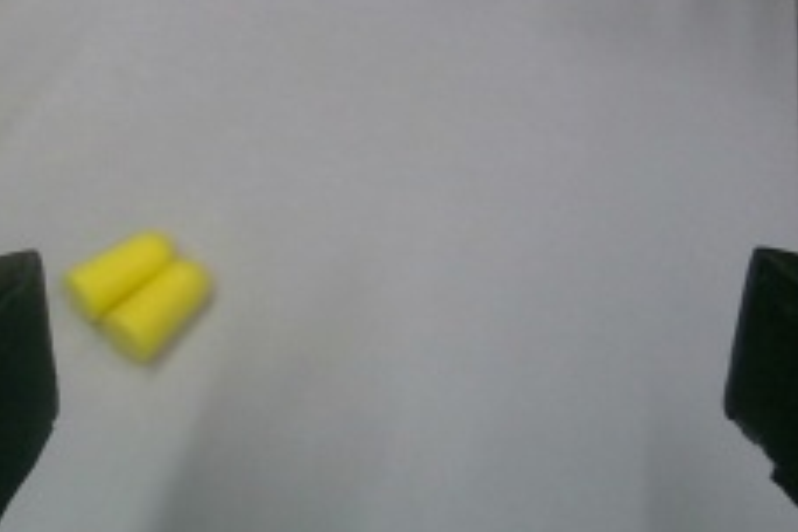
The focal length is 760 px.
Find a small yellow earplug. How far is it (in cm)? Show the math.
Position in the image: (145, 323)
Edge pixels: (142, 291), (181, 330)
Size in pixels = sqrt((181 - 142)**2 + (330 - 291)**2) = 55 px
Real size ~ 1.2 cm
Depth = focal length * real size / size in pixels = 760 * 1.2 / 55 = 16.6 cm
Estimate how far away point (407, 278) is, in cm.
18.3
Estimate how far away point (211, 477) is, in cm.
15.0
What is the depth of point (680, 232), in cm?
20.2
